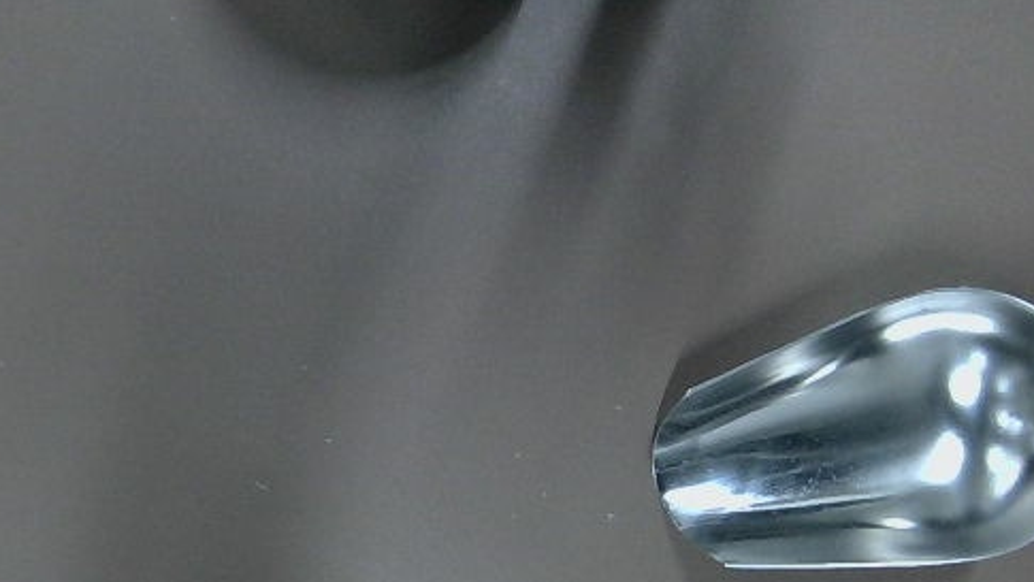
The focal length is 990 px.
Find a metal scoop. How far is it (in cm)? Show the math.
Location: (890, 438)
Endpoints: (853, 316), (858, 565)
Size in the image = sqrt((858 - 853)**2 + (565 - 316)**2) = 249 px
Actual size ~ 9.2 cm
Depth = focal length * actual size / size in the image = 990 * 9.2 / 249 = 36.6 cm
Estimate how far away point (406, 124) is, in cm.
38.9
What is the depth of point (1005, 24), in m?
0.387
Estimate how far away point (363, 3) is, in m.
0.388
